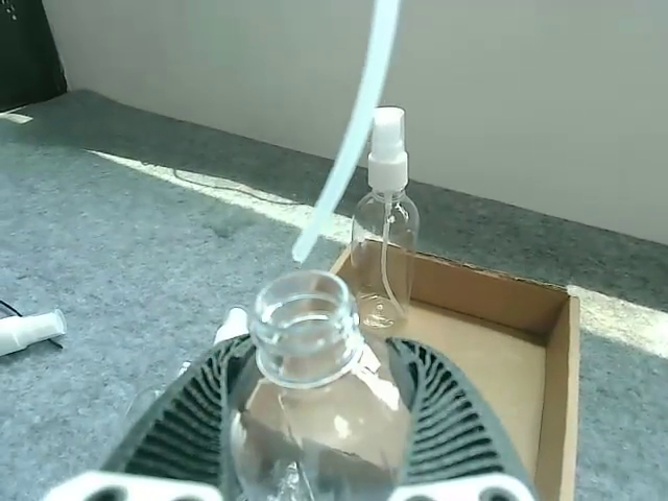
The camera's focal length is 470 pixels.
### Given point x=46, y=225 and point x=602, y=397, return the one farther from the camera.
Point x=46, y=225, it's more distant.

### From where the camera sits, does point x=258, y=170 lie nearer than point x=535, y=305? Reply YES or NO.
NO

### Calculate the distance from point x=602, y=397 to point x=46, y=225.
Roughly 449mm.

### From the camera, how far is point x=604, y=73?
370mm from the camera.

### Work out how far point x=258, y=170 is from point x=604, y=73.
I get 331mm.

### Let me know the depth of point x=651, y=37.
The camera is 344mm from point x=651, y=37.

### What's the range from the camera to point x=252, y=92?
Looks like 538mm.

